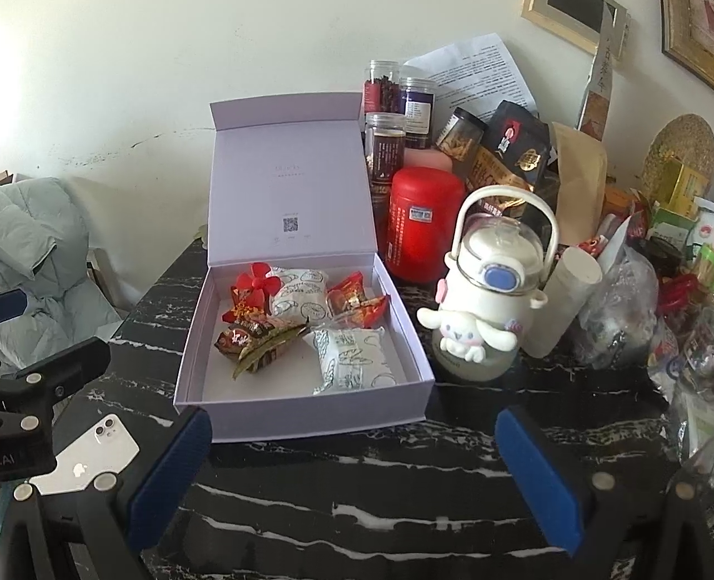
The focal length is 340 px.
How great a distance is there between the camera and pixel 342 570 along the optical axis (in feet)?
0.62

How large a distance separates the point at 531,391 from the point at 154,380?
1.398ft

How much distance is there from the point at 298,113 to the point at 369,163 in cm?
13.4

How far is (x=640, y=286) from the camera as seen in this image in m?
0.27

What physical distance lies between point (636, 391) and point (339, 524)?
0.40m

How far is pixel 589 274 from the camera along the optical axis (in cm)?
30.0

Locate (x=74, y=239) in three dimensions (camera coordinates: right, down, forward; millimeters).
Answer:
(-733, -144, 656)

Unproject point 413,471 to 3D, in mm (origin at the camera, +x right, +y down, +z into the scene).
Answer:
(50, 156, 263)

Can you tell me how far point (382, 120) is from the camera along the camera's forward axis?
0.44 metres

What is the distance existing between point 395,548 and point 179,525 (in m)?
0.18

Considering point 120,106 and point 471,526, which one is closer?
point 471,526

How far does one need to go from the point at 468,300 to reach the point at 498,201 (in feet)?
0.64

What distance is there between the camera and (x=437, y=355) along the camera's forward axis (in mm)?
351

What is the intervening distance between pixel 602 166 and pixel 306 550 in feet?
2.06

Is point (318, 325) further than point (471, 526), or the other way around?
point (318, 325)

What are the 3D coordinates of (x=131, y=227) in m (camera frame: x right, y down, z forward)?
(-0.584, -0.171, 0.739)

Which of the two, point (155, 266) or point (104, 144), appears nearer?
point (104, 144)

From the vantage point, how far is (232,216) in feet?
1.42

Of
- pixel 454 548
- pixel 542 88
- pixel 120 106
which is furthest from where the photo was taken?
pixel 120 106

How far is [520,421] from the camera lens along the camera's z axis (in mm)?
94

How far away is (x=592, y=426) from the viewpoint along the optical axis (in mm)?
289

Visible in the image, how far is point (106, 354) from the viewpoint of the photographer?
0.416 ft

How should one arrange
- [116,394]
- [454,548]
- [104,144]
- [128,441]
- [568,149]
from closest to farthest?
[454,548]
[128,441]
[116,394]
[568,149]
[104,144]
